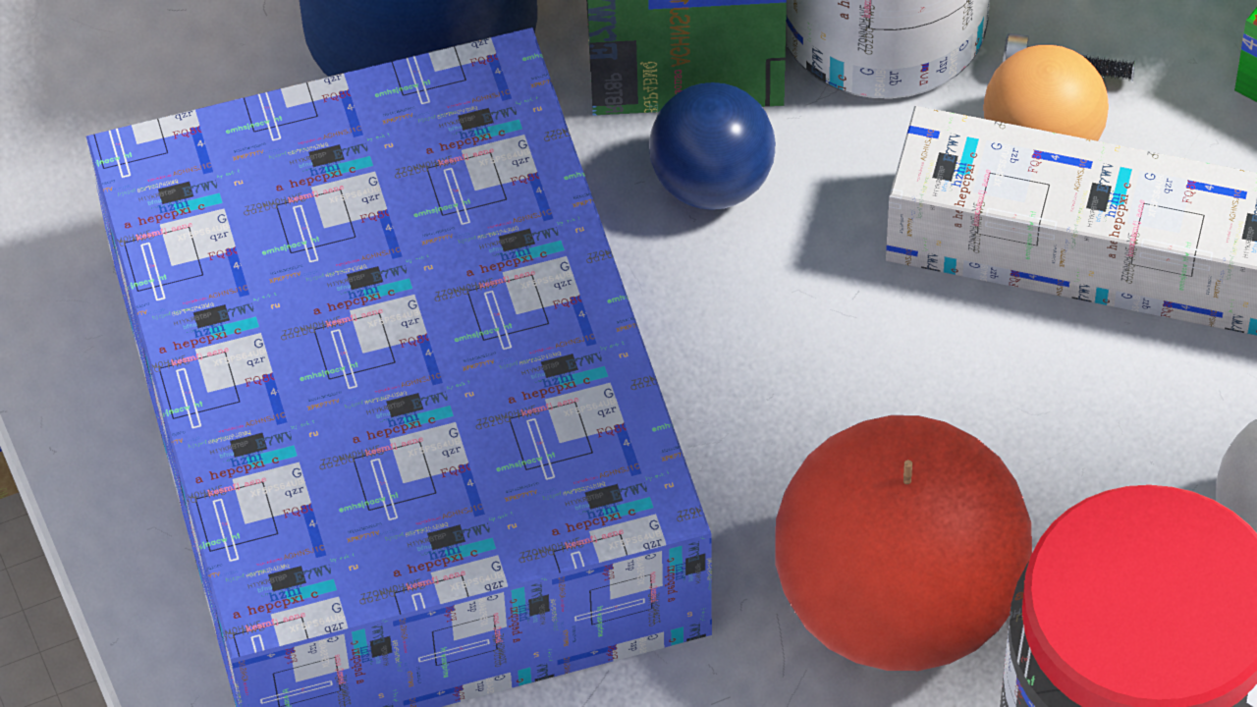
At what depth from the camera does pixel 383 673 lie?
1.360m

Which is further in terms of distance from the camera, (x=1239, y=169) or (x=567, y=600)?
(x=1239, y=169)

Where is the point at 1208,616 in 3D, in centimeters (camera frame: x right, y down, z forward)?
(16.6, 7.5, 124.0)

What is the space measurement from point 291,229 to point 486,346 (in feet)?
0.261

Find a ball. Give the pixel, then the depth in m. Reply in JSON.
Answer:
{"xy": [712, 145], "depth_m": 1.460}

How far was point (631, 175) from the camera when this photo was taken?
4.930ft

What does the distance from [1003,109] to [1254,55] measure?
0.305ft

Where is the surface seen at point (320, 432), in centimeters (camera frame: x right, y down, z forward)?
(-9.7, 2.5, 136.9)

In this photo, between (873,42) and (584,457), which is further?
(873,42)

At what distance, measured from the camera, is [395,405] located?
137.4cm

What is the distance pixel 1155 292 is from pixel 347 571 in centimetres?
30.1

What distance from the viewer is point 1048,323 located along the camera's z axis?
1.466 m

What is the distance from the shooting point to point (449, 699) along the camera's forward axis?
1386 mm

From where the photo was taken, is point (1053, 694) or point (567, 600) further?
point (567, 600)

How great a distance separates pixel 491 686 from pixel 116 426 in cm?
16.4

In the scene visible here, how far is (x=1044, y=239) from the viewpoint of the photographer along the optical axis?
4.743 feet

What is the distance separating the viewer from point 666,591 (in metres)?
1.369

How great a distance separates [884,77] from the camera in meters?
1.503
